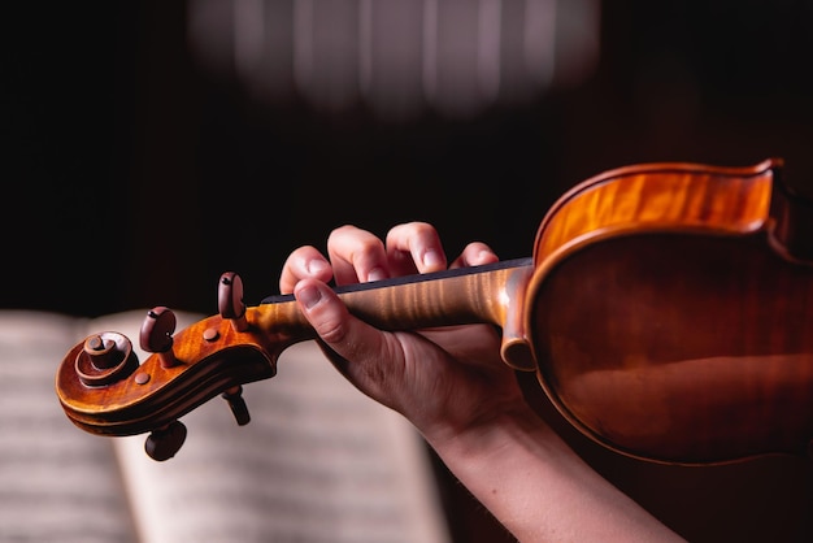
Quick one: is the violin neck under 0.053 meters wide?
Options: Yes | No
Yes
So how long's the violin scroll?
Options: 0.105 meters | 0.063 meters
0.105 meters
Estimate the distance between the camera and the wooden tuning peg @ column 159, row 334.
Options: 0.283 meters | 0.578 meters | 2.409 meters | 1.180 meters
0.578 meters
